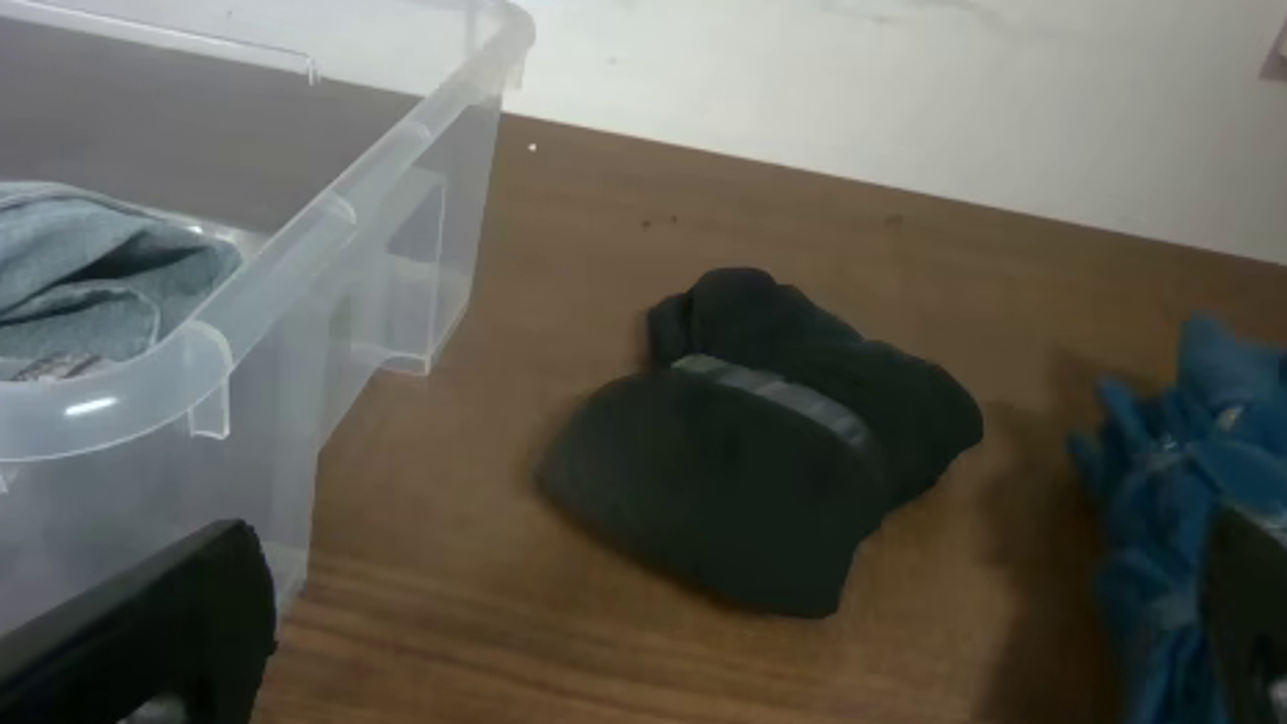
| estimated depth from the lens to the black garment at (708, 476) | 0.297 m. |
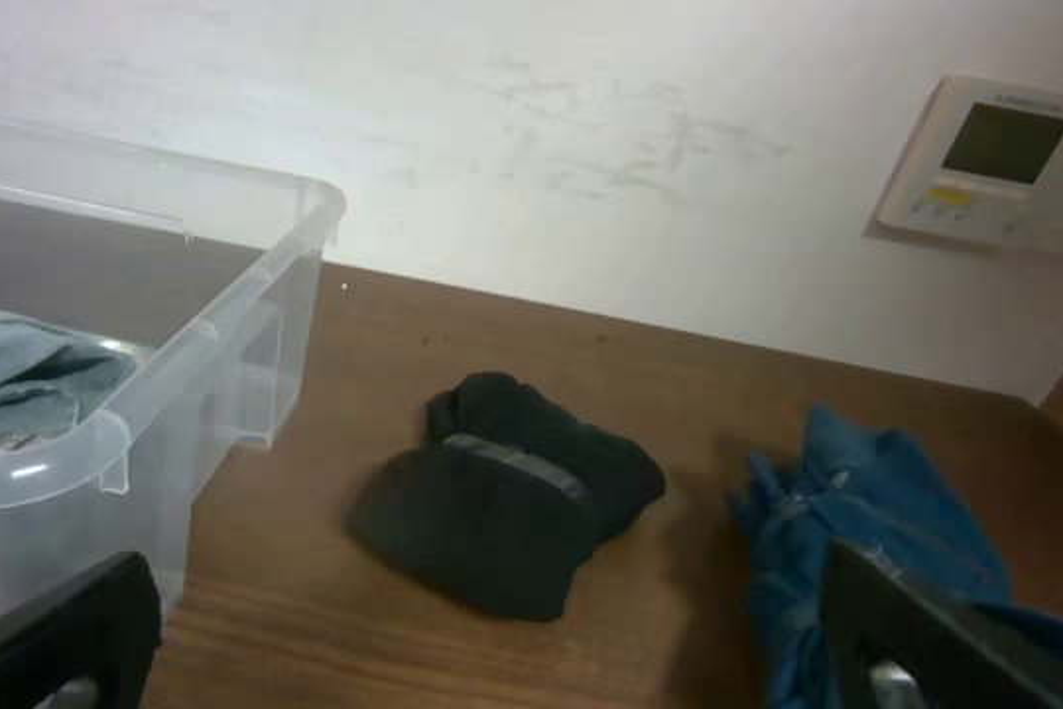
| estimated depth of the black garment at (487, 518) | 0.297 m. |
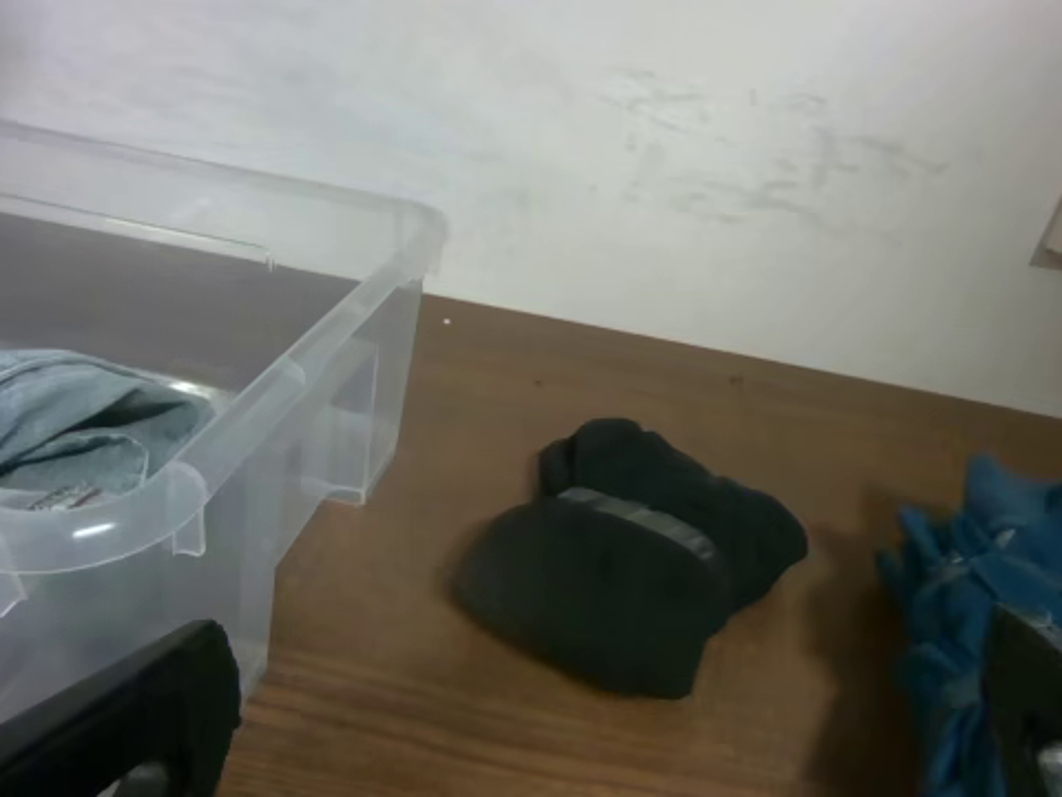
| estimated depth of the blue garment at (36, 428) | 0.334 m. |
